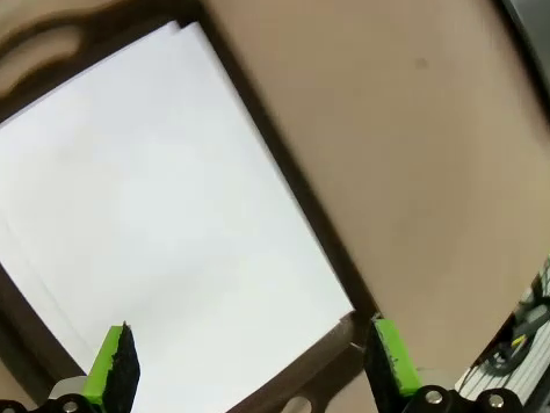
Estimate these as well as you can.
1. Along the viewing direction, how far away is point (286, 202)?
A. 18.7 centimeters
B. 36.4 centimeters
B
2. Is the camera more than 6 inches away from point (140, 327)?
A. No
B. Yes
B
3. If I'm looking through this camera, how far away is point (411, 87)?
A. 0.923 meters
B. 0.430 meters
B
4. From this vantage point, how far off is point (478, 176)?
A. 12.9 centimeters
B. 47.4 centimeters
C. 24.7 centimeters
B
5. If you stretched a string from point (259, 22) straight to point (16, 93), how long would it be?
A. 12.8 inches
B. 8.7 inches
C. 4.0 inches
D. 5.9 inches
B
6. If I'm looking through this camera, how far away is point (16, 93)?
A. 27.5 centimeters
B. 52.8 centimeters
A
